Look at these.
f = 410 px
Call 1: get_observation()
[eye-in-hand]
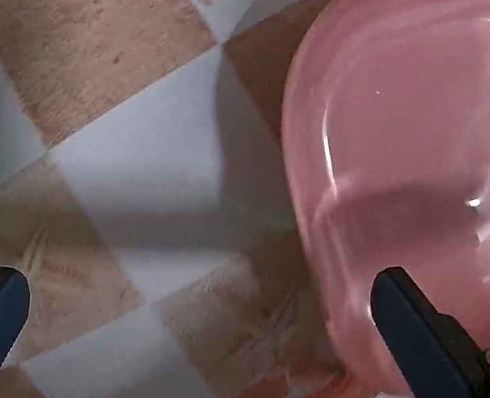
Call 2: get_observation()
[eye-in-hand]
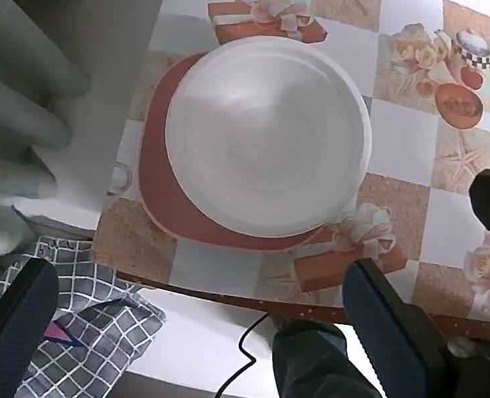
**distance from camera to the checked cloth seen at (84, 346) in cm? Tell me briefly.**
Roughly 65.8 cm from the viewpoint.

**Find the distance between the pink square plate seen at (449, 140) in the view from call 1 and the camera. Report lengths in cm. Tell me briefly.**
Approximately 14.6 cm.

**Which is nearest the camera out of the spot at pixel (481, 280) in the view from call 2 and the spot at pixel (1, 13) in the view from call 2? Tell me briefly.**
The spot at pixel (481, 280) in the view from call 2.

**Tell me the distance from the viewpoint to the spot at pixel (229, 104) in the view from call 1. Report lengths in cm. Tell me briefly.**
That's 13.7 cm.

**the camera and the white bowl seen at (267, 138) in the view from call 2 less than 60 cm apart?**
Yes.

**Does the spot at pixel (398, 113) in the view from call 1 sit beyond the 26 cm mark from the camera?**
No.

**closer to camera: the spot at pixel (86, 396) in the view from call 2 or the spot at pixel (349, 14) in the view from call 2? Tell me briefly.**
The spot at pixel (349, 14) in the view from call 2, it seems.

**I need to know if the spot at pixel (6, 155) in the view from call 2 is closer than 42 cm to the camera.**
No.

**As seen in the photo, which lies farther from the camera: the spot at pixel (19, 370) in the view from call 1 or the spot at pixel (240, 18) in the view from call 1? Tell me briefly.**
the spot at pixel (19, 370) in the view from call 1

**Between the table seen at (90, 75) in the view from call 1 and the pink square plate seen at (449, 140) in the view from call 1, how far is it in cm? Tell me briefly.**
~13.8 cm

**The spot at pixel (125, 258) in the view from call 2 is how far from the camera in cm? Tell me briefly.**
31.1 cm.

